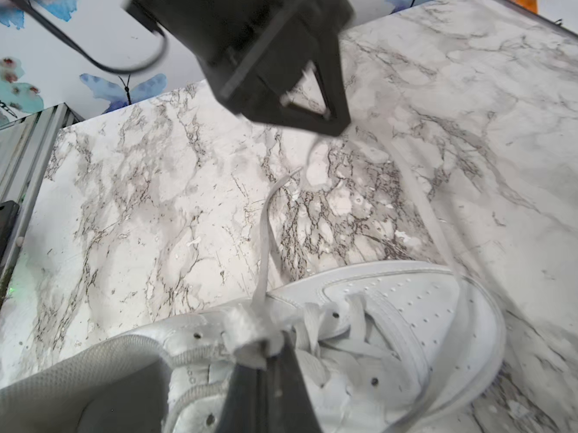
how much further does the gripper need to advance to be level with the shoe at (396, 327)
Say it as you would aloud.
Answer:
five centimetres
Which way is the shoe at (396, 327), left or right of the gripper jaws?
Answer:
right
